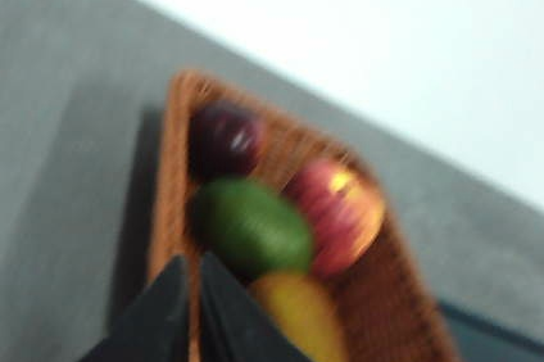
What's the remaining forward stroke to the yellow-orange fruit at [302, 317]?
14.2 cm
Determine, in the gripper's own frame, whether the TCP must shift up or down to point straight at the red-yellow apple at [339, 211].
down
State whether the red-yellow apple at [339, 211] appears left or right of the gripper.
right
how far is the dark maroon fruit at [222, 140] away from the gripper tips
29.3 cm
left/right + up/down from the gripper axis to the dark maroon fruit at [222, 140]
right: 1.9 cm, down: 8.0 cm
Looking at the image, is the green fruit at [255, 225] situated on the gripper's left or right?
right
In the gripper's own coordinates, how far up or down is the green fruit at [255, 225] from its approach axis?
down: 10.5 cm
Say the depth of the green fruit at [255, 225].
35.1 cm
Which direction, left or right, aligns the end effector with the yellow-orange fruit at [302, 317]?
right
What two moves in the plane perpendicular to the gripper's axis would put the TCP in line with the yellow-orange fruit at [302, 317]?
right: 5.4 cm, down: 12.4 cm
